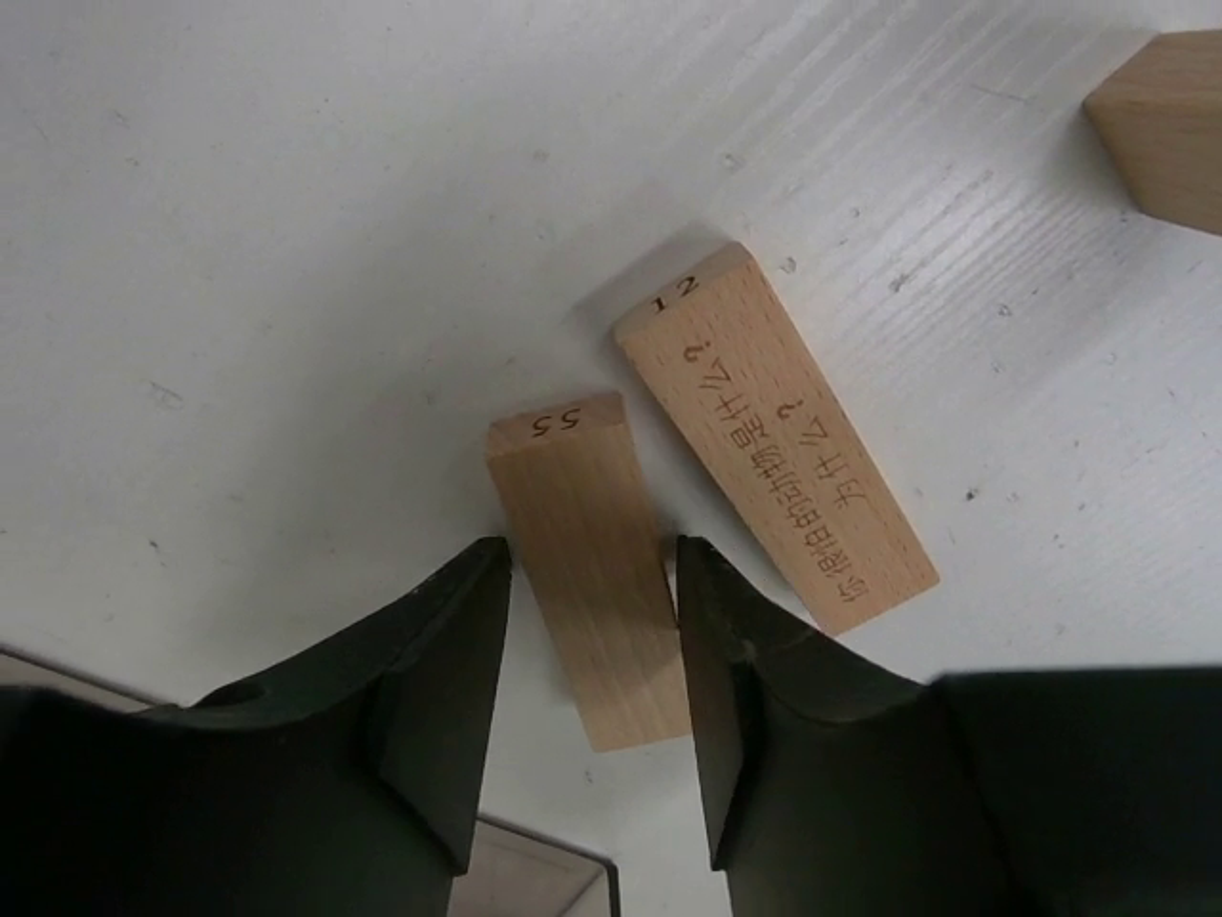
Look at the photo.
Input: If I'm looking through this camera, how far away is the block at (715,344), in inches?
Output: Somewhere near 5 in.
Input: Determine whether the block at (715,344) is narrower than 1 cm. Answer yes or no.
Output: no
